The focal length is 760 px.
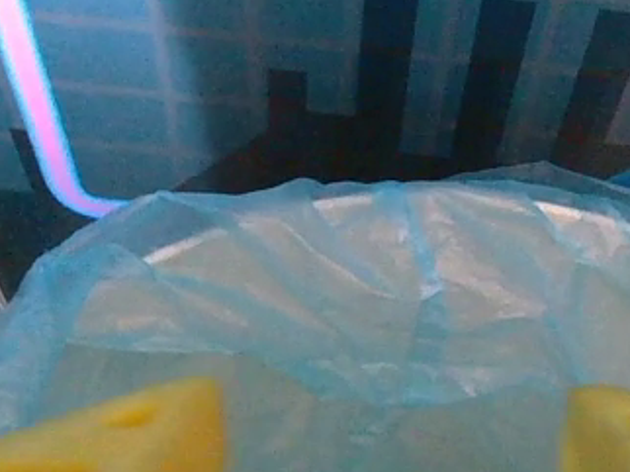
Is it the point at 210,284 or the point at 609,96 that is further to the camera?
the point at 609,96

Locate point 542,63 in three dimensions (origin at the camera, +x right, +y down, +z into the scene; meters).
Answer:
(0.088, -0.066, 0.284)

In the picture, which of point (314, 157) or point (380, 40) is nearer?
point (380, 40)

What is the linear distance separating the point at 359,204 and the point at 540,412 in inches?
2.94

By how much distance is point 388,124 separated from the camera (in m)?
0.320

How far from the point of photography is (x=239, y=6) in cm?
28.3

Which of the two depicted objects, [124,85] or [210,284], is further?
[124,85]

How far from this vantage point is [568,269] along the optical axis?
0.633ft

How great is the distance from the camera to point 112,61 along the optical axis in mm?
313

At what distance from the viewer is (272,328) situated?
19.4cm

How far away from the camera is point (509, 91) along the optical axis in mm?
297

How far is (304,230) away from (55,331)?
0.196ft

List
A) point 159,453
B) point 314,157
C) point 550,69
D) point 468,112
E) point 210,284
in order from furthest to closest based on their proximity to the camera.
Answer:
point 314,157
point 468,112
point 550,69
point 210,284
point 159,453

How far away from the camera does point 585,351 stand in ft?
0.651

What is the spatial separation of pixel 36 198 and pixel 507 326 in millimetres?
274

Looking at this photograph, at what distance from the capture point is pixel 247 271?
0.188m

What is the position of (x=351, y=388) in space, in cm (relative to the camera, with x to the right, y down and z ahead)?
(1.0, 4.0, 21.0)

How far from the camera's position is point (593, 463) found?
0.082 meters

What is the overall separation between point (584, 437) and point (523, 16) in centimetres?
21.5

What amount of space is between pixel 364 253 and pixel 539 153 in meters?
0.160

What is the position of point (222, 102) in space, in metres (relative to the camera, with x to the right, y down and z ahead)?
(-0.039, -0.057, 0.323)

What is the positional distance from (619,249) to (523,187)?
29 millimetres

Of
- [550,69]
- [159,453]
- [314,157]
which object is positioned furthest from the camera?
[314,157]
